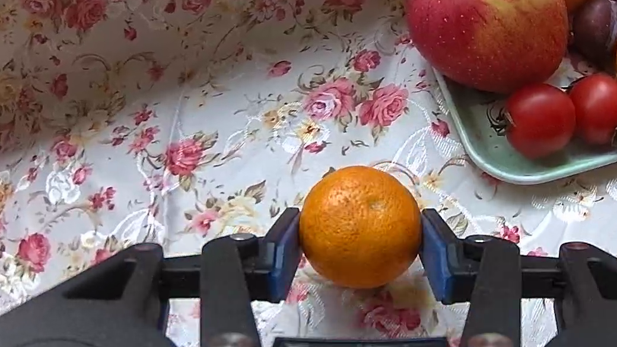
Please work out how wide the small orange located at (359, 222) is.
[a] 1.6 cm
[b] 7.5 cm
[c] 3.5 cm
[d] 16.2 cm
[c] 3.5 cm
depth from camera for the apple located at (487, 19)
[a] 32.8 cm
[b] 62.1 cm
[c] 17.3 cm
[c] 17.3 cm
Compute the norm of the vector from the small orange located at (359, 222) to the floral cloth located at (138, 21).
[a] 32.1 cm
[b] 52.8 cm
[c] 86.9 cm
[d] 19.5 cm
[d] 19.5 cm
How far off is the green tray located at (487, 150) from whoever took this picture?
[a] 20.0 cm
[b] 10.4 cm
[a] 20.0 cm
